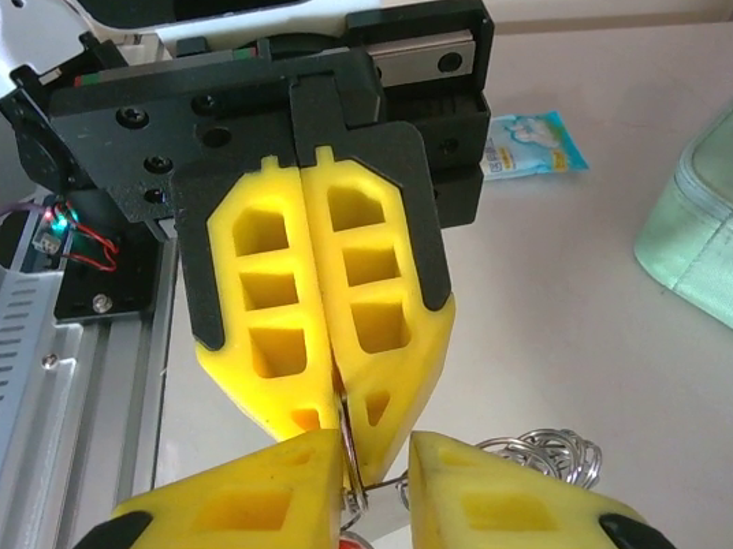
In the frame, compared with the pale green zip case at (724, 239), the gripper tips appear lower.
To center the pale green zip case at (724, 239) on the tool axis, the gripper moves 0.230 m right and 0.072 m down.
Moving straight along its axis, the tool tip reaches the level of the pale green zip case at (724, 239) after 0.256 m.
